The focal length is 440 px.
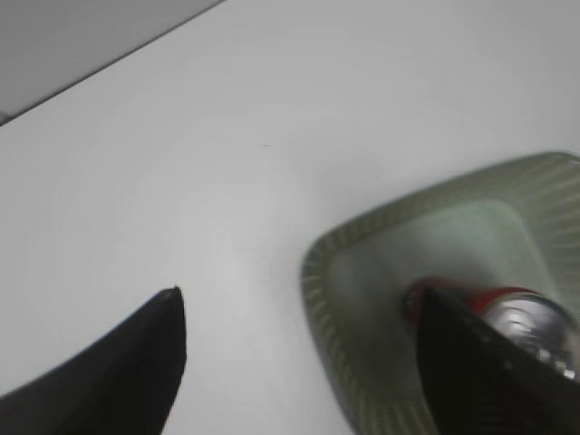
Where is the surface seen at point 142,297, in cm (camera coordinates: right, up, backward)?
(-11.9, -7.4, -35.5)

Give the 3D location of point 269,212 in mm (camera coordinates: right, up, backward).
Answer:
(-19, -6, -365)

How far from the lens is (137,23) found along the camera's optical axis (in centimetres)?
38.1

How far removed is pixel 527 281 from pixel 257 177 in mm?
231

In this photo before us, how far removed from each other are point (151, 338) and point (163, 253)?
275mm

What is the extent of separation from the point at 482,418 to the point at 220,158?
314mm

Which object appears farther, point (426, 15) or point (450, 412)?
point (426, 15)

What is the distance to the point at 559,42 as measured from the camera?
38.8cm

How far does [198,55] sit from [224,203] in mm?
130

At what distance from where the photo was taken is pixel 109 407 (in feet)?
0.253

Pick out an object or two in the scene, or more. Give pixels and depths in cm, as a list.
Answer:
- basket (362, 271): 35.8 cm

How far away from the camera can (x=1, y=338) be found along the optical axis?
13.87 inches

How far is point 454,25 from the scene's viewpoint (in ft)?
1.277

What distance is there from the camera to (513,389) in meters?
0.073

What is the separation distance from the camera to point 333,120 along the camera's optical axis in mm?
377

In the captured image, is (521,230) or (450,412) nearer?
(450,412)

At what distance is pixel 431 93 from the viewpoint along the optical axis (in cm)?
38.1
